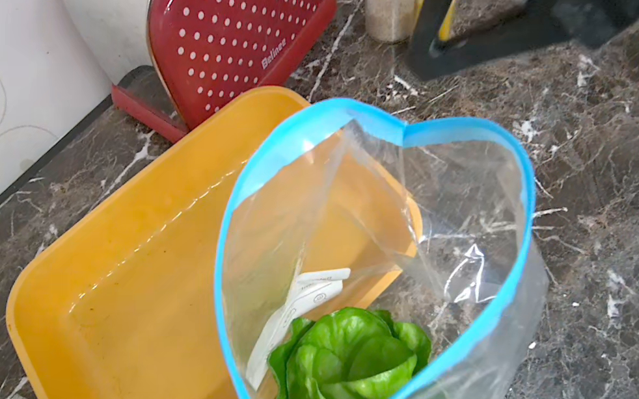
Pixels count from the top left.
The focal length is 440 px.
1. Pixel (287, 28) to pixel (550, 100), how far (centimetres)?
30.9
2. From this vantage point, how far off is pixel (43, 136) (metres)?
0.579
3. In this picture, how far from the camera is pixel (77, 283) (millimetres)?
440
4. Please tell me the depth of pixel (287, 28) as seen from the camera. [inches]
20.8
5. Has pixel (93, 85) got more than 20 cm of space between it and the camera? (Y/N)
Y
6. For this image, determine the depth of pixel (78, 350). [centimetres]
42.2
